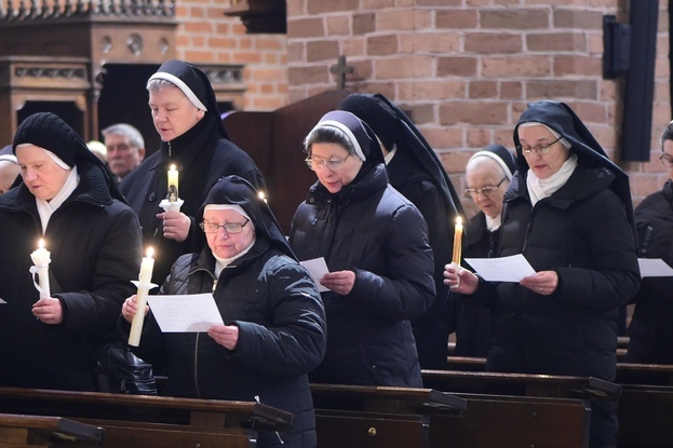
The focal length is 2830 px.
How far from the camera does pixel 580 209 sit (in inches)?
406

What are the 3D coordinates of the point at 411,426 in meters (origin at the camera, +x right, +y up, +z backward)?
(0.25, -0.69, -9.66)

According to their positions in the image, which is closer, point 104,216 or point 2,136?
point 104,216

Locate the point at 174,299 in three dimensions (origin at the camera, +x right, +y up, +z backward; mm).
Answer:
(-483, -225, -8423)

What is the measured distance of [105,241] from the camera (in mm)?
9586

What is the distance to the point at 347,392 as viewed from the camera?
9.85 metres

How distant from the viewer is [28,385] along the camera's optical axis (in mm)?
9681

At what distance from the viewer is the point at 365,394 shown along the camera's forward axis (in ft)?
32.1

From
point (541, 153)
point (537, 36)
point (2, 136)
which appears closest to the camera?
point (541, 153)

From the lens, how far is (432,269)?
10073mm

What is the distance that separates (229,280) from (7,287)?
1053mm

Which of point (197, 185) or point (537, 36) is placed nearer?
point (197, 185)

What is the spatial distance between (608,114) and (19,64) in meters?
8.35

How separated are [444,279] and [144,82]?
1360cm

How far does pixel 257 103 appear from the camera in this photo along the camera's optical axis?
2681 cm

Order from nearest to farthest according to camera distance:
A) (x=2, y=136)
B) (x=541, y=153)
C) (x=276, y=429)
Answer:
(x=276, y=429) < (x=541, y=153) < (x=2, y=136)

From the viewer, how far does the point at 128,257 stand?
9579 mm

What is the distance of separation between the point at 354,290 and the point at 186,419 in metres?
0.82

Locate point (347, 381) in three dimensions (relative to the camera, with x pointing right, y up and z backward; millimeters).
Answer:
(38, -561, -10054)

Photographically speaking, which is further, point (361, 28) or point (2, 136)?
point (2, 136)

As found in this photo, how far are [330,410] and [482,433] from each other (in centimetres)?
75

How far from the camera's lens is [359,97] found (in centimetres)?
1126

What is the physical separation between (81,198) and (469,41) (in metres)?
4.60
